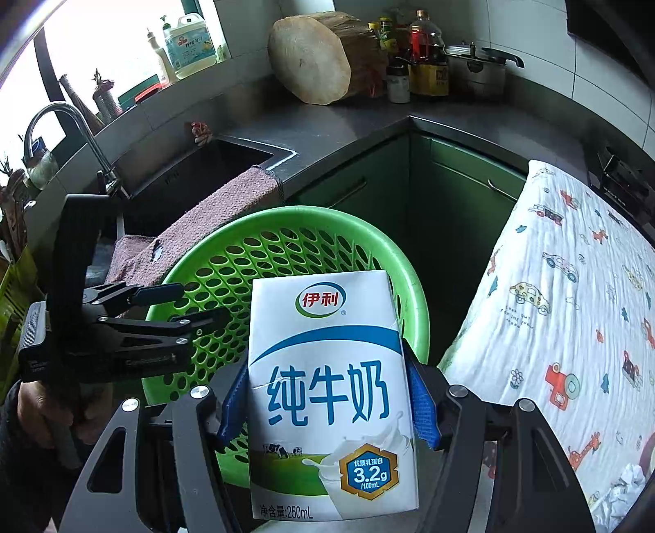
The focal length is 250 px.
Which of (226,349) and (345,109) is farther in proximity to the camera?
(345,109)

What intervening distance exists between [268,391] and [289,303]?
4.0 cm

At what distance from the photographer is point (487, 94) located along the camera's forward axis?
49.3 cm

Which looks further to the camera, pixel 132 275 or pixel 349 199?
pixel 349 199

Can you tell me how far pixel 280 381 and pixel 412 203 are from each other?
674 mm

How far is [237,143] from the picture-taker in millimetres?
514

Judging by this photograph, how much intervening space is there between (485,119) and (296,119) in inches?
18.91

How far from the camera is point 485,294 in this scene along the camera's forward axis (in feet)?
0.67

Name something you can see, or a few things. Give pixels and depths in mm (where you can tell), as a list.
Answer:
- printed cloth [573, 307]
- sink [195, 168]: 592 mm
- basket [367, 241]: 232 mm

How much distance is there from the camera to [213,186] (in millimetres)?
653

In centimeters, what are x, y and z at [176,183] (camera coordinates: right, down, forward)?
(-41.7, -26.4, 57.4)

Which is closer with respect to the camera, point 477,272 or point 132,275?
point 132,275

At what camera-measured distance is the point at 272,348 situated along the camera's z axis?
9.9 centimetres

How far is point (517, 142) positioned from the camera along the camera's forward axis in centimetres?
36.3

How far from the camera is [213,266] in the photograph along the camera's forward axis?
0.922 ft

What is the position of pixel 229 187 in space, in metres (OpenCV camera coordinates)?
(-0.158, -0.149, 0.372)

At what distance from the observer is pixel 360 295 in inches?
4.38

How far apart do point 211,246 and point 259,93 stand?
70.0 centimetres
